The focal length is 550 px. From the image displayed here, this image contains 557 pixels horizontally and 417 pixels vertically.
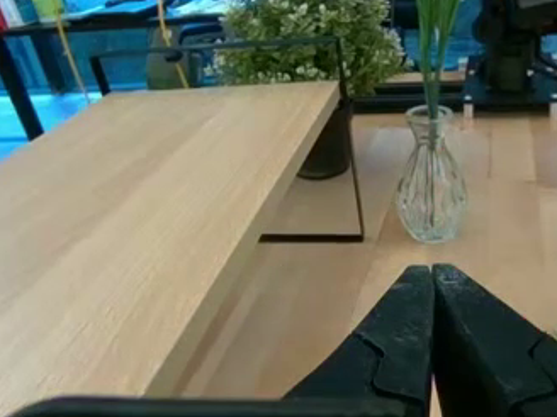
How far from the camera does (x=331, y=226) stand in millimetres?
520

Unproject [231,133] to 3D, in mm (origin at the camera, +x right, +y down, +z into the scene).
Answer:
(-28, -48, 358)

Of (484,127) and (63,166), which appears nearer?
(63,166)

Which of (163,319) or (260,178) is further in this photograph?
(260,178)

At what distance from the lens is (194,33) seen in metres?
1.85

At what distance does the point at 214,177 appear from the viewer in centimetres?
30.7

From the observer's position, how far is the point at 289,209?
56.0cm

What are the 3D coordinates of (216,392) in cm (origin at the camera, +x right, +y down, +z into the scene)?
(-3.9, 12.1, 37.5)

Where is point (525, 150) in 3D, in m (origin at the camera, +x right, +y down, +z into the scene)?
(0.278, -0.066, 0.584)

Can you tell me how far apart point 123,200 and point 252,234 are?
8.0cm

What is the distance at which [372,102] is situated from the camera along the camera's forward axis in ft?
2.44

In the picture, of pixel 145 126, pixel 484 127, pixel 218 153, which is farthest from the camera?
pixel 484 127

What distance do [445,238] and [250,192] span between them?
0.24 m

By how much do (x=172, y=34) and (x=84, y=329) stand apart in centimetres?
179.7

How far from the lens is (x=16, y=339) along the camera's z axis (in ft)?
0.71

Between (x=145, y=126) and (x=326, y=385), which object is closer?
(x=326, y=385)

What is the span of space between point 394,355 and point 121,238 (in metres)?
0.22

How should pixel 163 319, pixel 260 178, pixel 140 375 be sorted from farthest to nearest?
pixel 260 178
pixel 163 319
pixel 140 375

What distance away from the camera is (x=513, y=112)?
2.200ft

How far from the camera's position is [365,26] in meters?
0.51

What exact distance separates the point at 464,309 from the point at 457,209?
39.7 centimetres

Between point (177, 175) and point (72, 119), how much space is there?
15.4cm

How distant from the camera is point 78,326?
0.22 m
